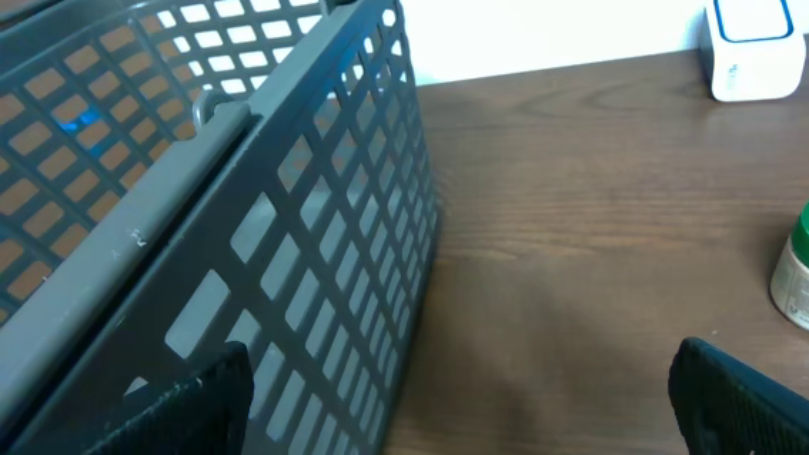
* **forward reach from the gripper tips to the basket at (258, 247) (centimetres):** 7
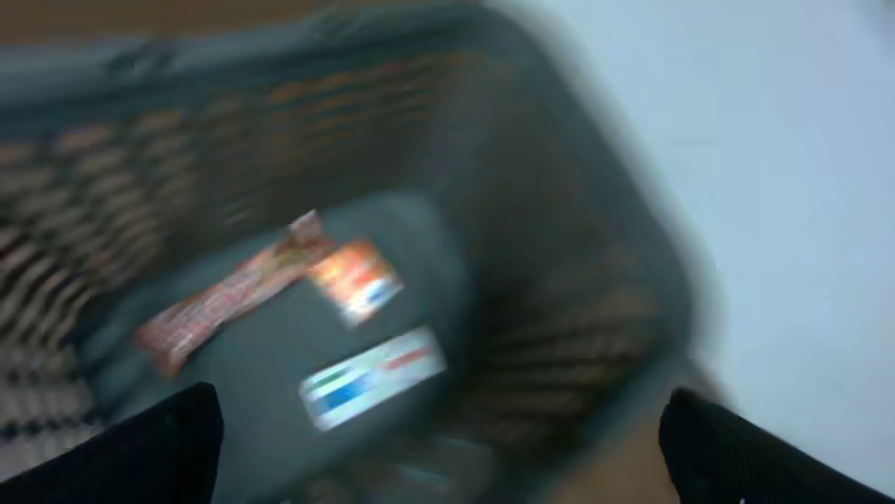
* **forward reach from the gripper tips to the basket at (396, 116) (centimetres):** 33
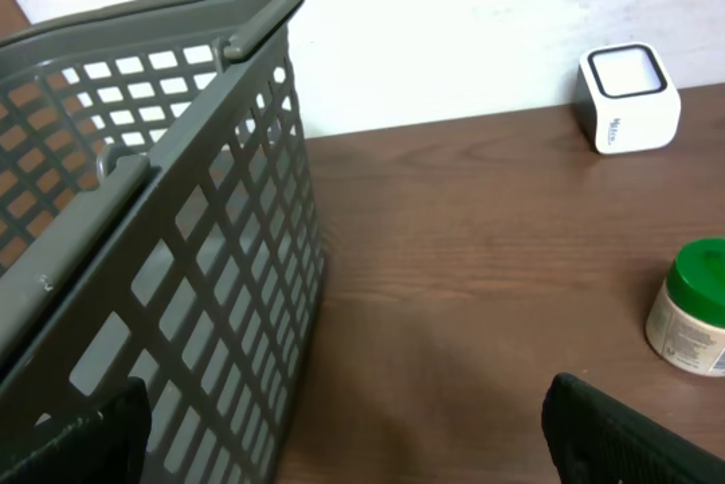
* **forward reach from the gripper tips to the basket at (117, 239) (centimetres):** 4
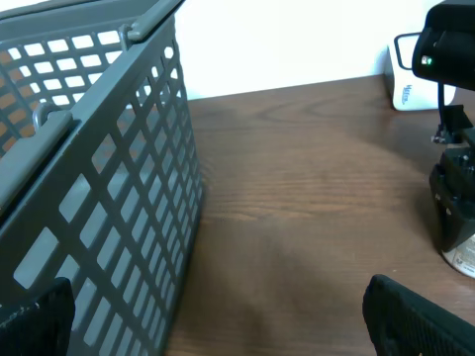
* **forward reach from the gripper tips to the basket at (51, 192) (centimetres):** 5
